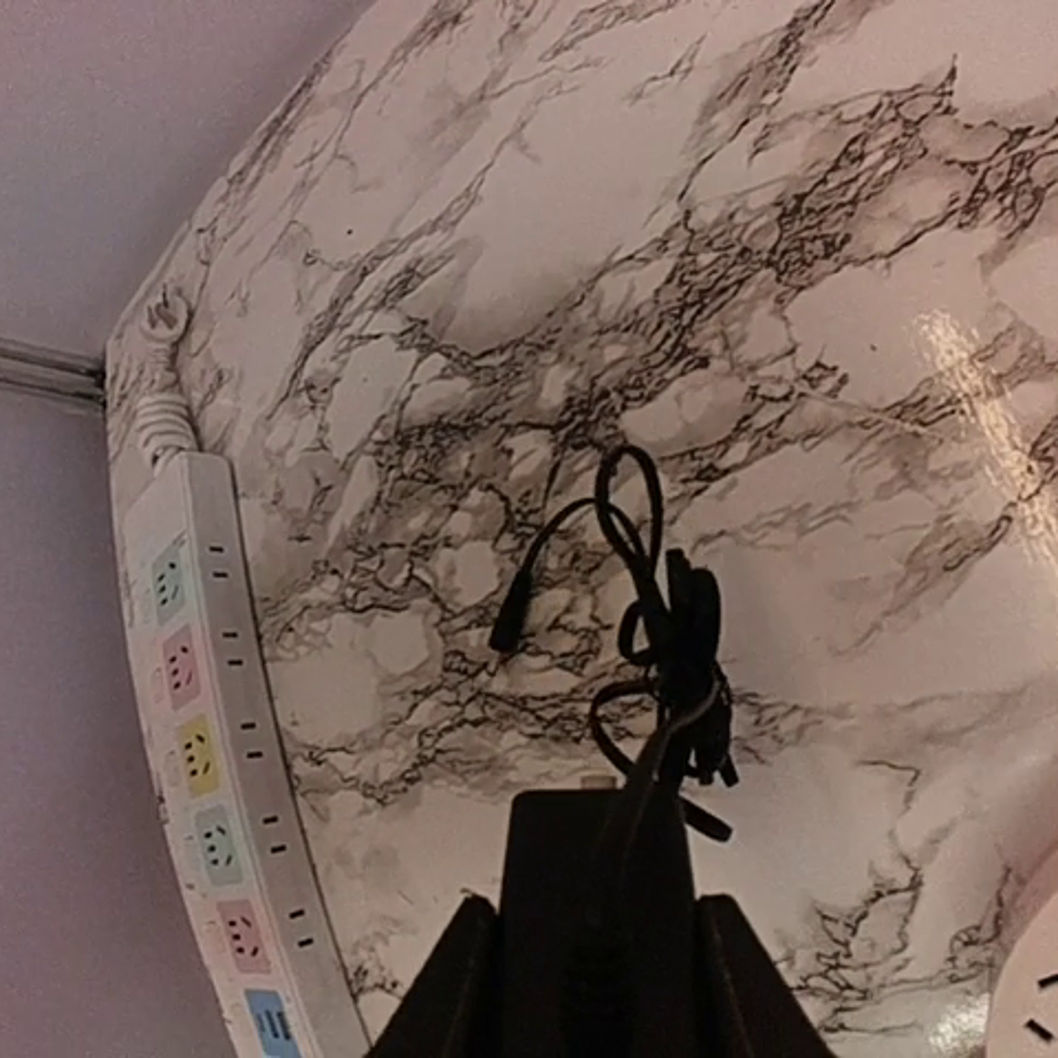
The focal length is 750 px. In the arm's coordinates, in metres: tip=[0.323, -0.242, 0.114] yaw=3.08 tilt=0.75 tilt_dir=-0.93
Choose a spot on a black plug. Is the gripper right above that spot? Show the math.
Black plug: at (591, 827)
Spot straight below the gripper: (812, 784)
Offset right in the picture ≈ -0.001 m
Offset up in the picture ≈ 0.015 m, after correcting for the viewing angle (in raw pixels, the point is below the landing spot)
Picture right, in the arm's axes = (cos(yaw), sin(yaw)) = (cos(3.08), sin(3.08)) = (-0.998, 0.062)
Picture up, in the arm's axes = (-sin(yaw), cos(yaw)) = (-0.062, -0.998)
Move = offset right × picture right + offset up × picture up = -0.001 × (-0.998, 0.062) + 0.015 × (-0.062, -0.998) = (0.000, -0.015) m
New position = tip + move = (0.323, -0.242) + (0.000, -0.015) = (0.323, -0.257) m
Length of the move = √(0.000² + (-0.015)²) = 0.015 m
Lined up (within 0.02 m)? 0.015 < 0.02, so yes
